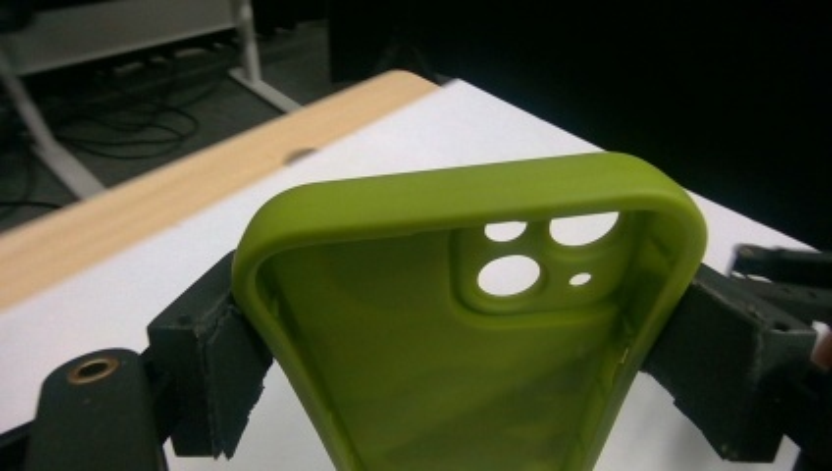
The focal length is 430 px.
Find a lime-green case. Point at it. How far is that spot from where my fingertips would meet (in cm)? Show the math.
Where the fingertips would meet: pixel (452, 263), depth ≈ 11.4 cm
Lime-green case: pixel (452, 377), depth ≈ 9.6 cm
Ahead = object depth − fingertip depth = 9.6 − 11.4 = -1.8 cm
Right of the fingertips ≈ -0.1 cm
Down from the fingertips ≈ 2.5 cm
Straight-line distance = √(ahead² + right² + down²) = √((-1.8)² + (-0.1)² + 2.5²) = 3.1 cm
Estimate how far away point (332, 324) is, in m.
0.084
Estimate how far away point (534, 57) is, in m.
1.041
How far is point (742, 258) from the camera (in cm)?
24.3
